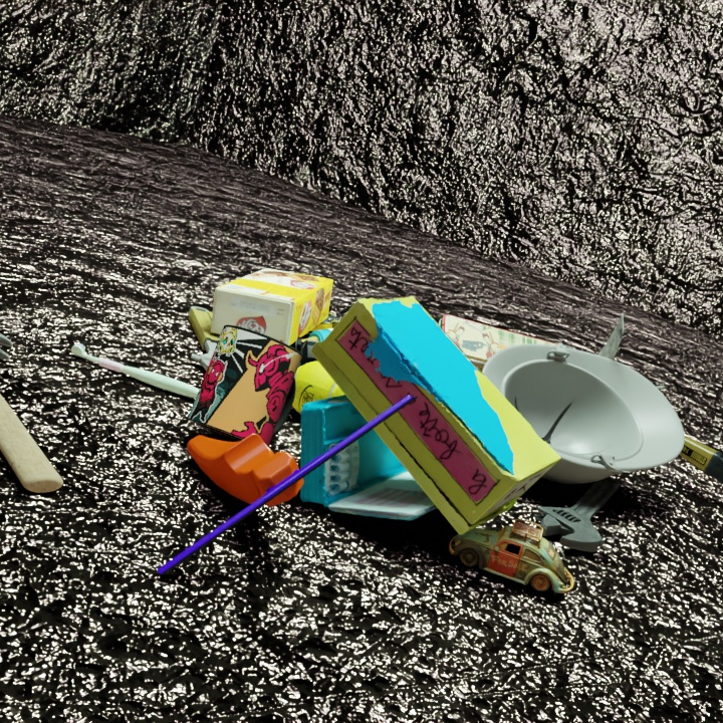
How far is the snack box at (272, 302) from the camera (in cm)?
127.4
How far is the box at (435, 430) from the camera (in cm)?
85.0
